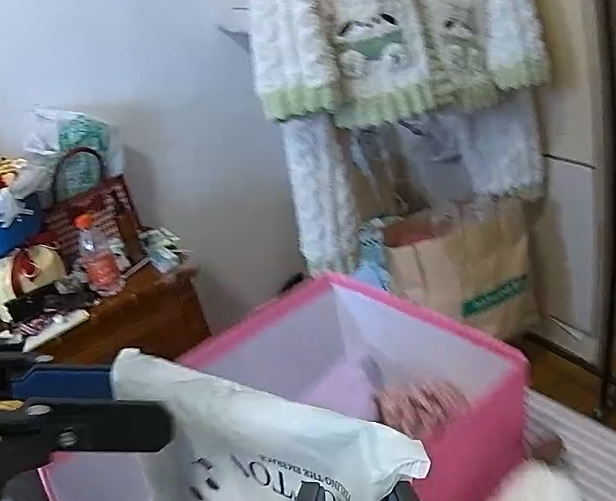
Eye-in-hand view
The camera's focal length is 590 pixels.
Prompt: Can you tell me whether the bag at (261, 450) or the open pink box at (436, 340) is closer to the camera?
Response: The bag is nearer.

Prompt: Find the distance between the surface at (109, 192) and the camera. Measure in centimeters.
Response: Its depth is about 128.0 centimeters.

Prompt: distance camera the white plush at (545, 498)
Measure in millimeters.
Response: 284 millimeters, roughly.

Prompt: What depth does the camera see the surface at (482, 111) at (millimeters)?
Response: Close to 1155 millimeters.

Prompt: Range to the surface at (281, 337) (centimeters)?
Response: Its depth is about 46.5 centimeters.

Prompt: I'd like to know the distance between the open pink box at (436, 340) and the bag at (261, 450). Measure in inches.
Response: 9.9 inches

